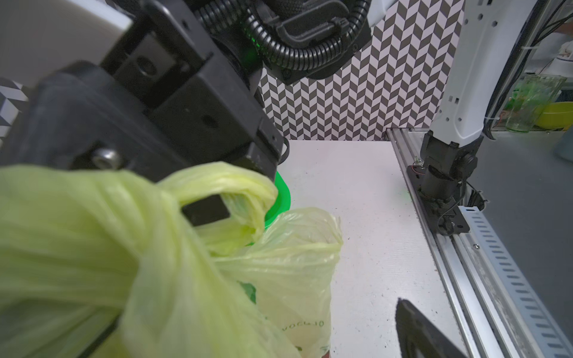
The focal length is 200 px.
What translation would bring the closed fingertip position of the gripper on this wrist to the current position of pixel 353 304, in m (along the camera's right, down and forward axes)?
(0.075, 0.108, 0.206)

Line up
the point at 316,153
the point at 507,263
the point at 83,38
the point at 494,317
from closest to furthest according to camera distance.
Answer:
1. the point at 83,38
2. the point at 494,317
3. the point at 507,263
4. the point at 316,153

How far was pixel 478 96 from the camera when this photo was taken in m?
0.272

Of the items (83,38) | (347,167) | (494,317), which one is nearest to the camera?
(83,38)

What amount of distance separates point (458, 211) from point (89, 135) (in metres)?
0.501

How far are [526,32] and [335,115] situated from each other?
43.9 cm

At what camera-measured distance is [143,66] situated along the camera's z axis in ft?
0.221

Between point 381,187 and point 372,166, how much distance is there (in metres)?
0.075

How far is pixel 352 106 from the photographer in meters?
0.622

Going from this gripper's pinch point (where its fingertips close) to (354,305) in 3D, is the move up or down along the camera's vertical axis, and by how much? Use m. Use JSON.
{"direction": "down", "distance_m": 0.108}

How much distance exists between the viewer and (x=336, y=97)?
1.997 feet

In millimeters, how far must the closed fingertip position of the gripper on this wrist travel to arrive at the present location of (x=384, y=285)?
272

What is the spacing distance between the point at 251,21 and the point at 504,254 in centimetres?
47.6

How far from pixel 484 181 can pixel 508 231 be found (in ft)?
0.448

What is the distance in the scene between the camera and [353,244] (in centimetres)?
36.9

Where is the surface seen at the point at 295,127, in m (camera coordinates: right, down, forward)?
(-0.023, -0.204, 0.683)

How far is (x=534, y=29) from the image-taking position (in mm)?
237

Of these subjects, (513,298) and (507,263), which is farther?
(507,263)

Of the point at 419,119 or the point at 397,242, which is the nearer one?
the point at 397,242

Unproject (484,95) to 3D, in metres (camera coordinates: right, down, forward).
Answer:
(0.245, -0.123, 0.273)

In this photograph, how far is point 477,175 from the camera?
1.559ft

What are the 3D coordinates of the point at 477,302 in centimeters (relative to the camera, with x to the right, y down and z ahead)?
(25.7, 15.4, 29.6)

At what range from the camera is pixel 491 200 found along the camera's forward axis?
1.389 ft

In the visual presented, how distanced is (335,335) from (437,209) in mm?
294

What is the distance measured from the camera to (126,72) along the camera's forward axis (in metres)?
0.067

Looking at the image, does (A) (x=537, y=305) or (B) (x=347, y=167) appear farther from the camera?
(B) (x=347, y=167)

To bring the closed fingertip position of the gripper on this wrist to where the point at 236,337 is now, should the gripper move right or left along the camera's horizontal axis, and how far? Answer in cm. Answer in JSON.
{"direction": "left", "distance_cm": 2.0}
